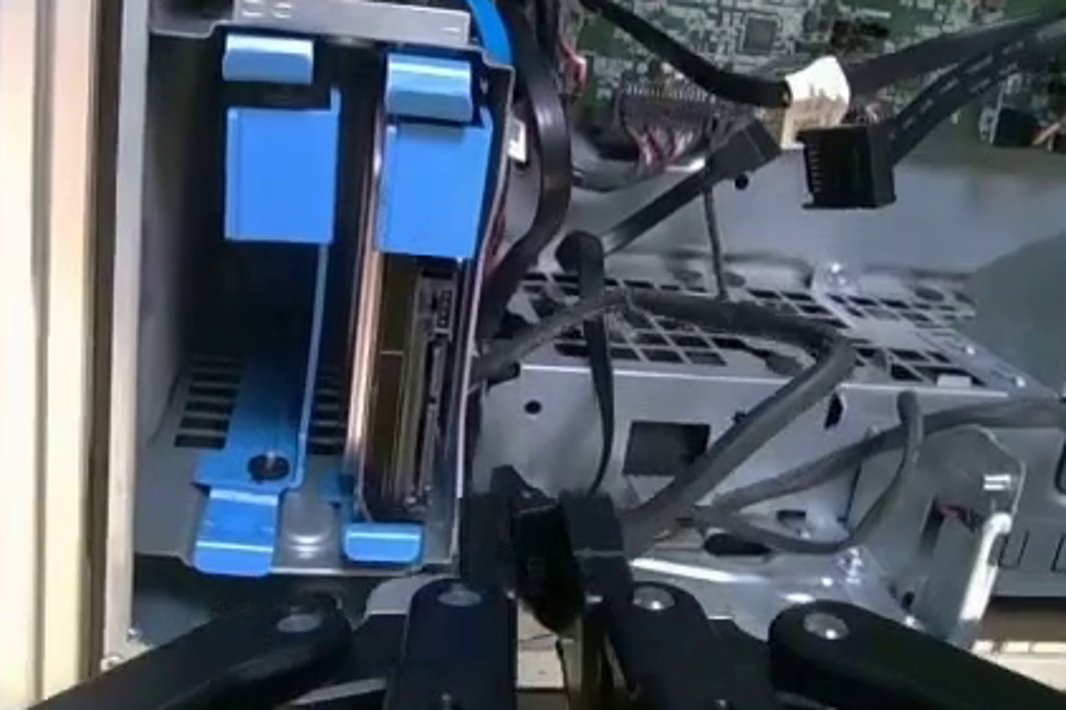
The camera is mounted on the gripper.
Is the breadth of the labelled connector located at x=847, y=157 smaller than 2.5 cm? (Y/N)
Y
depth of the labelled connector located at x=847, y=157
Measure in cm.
Looks like 16.5 cm.
